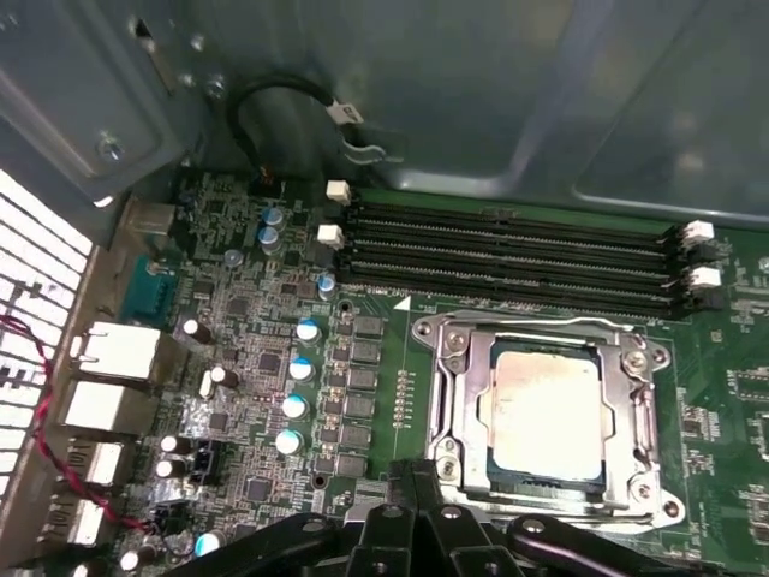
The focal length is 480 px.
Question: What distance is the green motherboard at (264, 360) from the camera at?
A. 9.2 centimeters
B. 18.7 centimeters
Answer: B.

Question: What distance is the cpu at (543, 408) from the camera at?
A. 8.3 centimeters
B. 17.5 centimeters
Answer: B.

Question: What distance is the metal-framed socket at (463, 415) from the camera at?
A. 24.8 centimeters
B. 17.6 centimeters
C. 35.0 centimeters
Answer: B.

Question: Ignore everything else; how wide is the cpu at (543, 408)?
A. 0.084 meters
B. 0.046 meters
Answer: B.

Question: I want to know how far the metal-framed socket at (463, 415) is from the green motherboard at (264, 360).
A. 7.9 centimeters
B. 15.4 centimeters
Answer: A.

